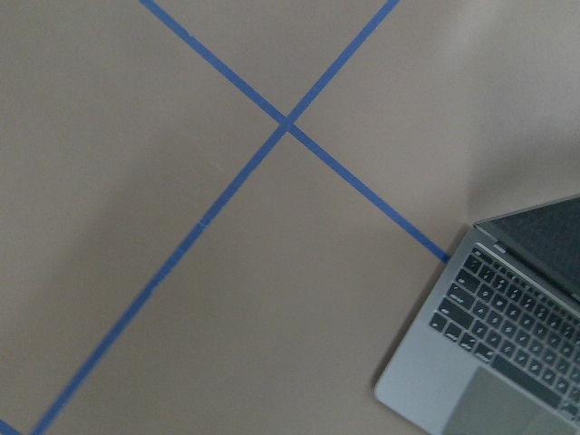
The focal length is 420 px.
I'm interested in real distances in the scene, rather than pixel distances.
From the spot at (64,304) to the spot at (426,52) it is 45.9 cm.
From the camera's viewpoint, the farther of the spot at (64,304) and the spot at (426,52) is the spot at (426,52).
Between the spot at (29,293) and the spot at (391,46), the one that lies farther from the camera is the spot at (391,46).
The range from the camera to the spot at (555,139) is 48.3 cm.
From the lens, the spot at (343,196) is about 44.6 cm away.
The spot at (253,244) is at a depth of 43.1 cm.
